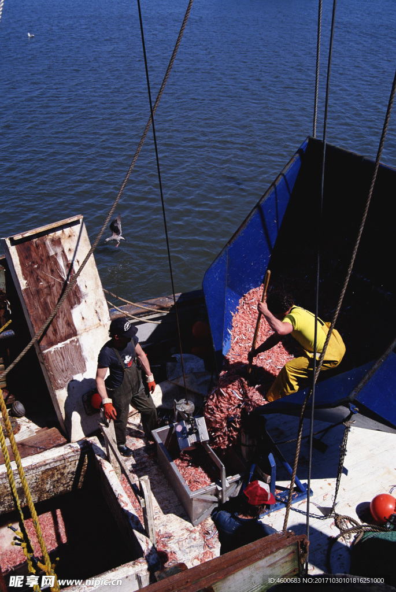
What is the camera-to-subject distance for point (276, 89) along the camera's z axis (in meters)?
20.3

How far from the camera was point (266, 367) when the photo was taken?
514 cm

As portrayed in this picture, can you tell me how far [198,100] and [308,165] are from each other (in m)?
14.6

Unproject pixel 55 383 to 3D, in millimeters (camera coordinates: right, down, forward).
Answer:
(-1577, 967, 4844)

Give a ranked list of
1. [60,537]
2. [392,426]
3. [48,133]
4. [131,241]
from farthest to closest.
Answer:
[48,133] > [131,241] > [60,537] > [392,426]

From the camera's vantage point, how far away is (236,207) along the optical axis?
45.1ft

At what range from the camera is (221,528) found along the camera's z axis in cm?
348

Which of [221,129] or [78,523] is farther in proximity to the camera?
[221,129]

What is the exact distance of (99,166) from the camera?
49.9 feet

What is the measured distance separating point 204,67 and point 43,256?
21.3 m

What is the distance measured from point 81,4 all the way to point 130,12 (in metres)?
6.64

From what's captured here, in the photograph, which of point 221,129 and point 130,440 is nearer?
point 130,440

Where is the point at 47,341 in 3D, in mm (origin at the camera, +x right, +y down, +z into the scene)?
(-1633, 493, 4766)

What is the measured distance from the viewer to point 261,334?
571 cm

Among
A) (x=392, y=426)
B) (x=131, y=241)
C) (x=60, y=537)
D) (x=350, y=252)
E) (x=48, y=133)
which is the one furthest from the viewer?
(x=48, y=133)

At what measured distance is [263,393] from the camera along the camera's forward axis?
4668mm

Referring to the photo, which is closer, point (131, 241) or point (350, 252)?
point (350, 252)

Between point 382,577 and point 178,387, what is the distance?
3.01 m

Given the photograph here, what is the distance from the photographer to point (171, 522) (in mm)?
4129

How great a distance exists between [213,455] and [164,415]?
1.27 metres

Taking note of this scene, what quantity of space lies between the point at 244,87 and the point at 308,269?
16.9 m

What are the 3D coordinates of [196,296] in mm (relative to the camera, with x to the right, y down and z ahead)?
(-17, 13, 6523)

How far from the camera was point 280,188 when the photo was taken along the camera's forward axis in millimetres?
6461
